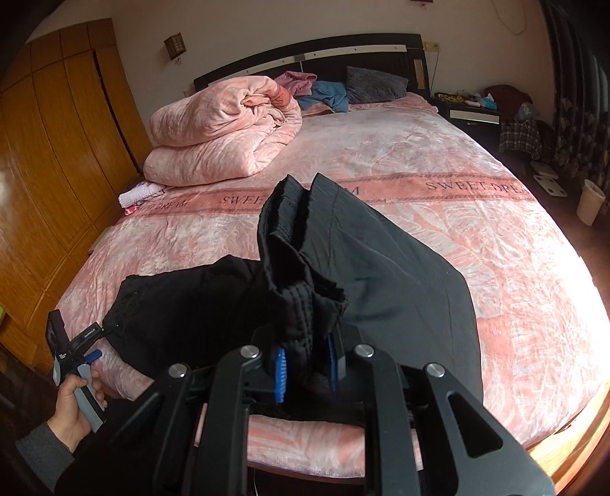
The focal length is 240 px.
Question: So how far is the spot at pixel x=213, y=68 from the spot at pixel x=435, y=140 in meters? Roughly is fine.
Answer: around 1.92m

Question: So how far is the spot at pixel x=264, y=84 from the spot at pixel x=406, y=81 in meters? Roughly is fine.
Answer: around 1.21m

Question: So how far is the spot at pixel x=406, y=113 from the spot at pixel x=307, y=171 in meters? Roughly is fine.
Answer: around 0.84m

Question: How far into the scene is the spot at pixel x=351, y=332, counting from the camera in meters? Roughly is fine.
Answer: around 0.09m

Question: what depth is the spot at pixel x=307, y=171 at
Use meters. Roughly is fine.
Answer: around 0.71m

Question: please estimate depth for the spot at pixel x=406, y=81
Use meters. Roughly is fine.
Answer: around 1.28m

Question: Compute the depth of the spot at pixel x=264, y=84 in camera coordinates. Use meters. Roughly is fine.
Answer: around 0.74m

